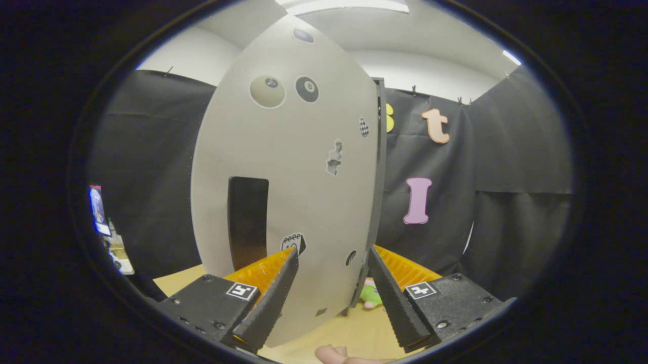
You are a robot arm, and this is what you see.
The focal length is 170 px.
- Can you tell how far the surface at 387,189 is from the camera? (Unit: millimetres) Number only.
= 832
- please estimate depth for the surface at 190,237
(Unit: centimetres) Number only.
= 46.4
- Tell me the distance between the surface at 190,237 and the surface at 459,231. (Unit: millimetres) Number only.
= 1370
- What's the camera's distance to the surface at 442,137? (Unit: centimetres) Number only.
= 74.6
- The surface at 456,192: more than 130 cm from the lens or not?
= No
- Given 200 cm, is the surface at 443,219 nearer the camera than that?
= Yes
